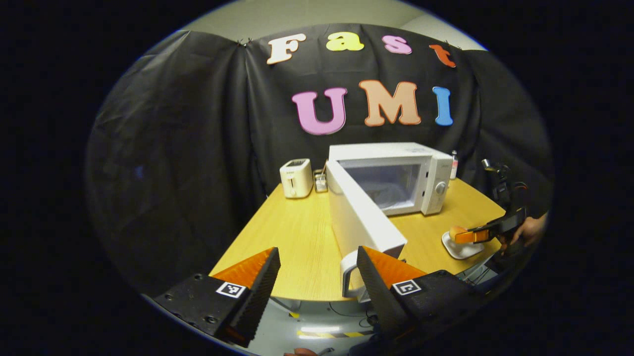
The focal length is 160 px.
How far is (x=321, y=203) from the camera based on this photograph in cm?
64.7

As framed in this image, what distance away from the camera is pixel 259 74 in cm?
69.4

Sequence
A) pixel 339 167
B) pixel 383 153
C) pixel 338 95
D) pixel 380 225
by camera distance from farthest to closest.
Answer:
pixel 338 95 → pixel 383 153 → pixel 339 167 → pixel 380 225

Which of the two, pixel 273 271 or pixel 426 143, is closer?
pixel 273 271

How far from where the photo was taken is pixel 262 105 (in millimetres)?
786

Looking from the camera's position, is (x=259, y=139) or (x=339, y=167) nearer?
(x=339, y=167)

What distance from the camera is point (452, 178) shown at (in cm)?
64.6

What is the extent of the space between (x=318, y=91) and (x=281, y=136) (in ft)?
1.19

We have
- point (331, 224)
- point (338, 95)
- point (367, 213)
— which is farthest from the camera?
point (338, 95)

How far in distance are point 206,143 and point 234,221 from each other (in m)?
0.46

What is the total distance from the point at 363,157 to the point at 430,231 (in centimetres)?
34.4

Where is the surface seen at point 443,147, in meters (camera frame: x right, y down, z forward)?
(0.768, -0.245, 0.714)

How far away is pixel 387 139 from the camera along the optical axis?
768 millimetres

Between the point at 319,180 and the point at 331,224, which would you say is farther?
the point at 319,180

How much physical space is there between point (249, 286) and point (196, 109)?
30.23 inches

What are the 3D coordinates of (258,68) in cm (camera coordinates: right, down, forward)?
(-35.5, -79.3, 67.5)

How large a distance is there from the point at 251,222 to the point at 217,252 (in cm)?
30.2

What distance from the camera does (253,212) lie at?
0.92m

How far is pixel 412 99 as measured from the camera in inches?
25.25

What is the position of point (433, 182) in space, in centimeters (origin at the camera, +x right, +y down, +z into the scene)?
(35.2, 0.1, 38.6)

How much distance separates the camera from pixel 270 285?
98 mm

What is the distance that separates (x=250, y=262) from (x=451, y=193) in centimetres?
81.8

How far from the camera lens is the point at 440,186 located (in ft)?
1.26
